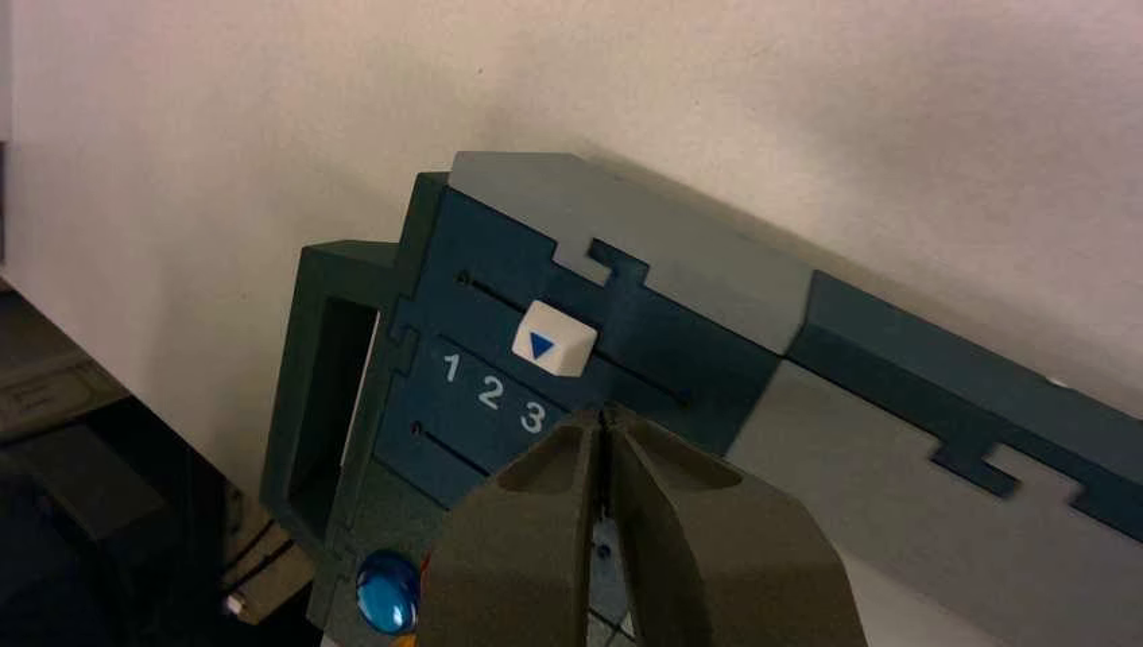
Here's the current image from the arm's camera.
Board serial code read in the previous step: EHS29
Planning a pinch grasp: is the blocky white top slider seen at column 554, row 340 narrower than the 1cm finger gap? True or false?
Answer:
False
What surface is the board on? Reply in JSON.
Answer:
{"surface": "pale, off-white tabletop"}
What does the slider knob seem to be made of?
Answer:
White plastic
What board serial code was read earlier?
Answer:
The board serial code read earlier was EHS29.
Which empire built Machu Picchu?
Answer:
Machu Picchu was built by the Inca Empire.
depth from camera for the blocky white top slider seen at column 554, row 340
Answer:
14.1cm
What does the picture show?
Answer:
A closed gripper hovers over a puzzle-like task board with a white slider, printed numbers and a shiny blue button, on a pale surface.
